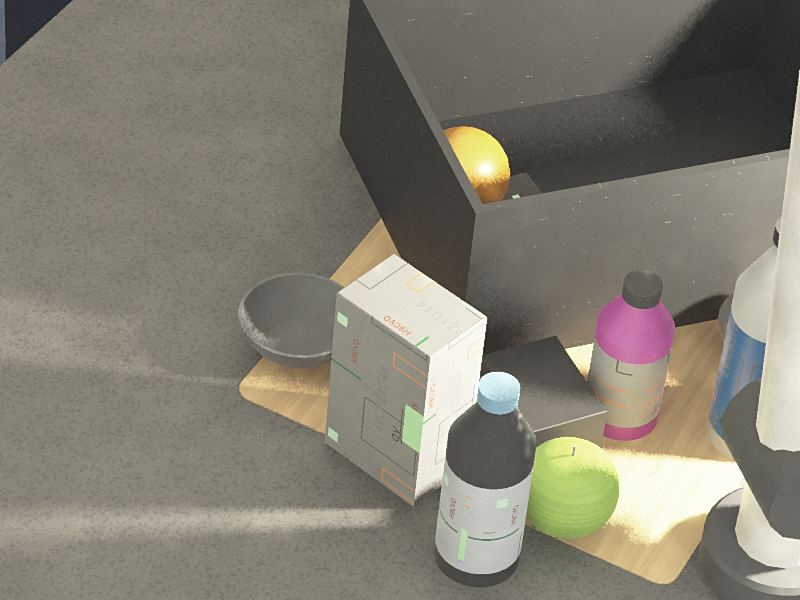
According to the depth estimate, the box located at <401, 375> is 2.2 meters from the camera.
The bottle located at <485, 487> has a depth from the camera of 2.2 meters.
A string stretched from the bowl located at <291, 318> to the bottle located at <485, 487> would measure 0.3 meters.
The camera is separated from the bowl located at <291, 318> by 2.5 meters.
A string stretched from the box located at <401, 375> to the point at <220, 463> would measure 0.2 meters.
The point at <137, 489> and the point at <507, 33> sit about 0.6 meters from each other.
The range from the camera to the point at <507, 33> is 2.6 meters.
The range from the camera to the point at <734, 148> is 2.6 meters.
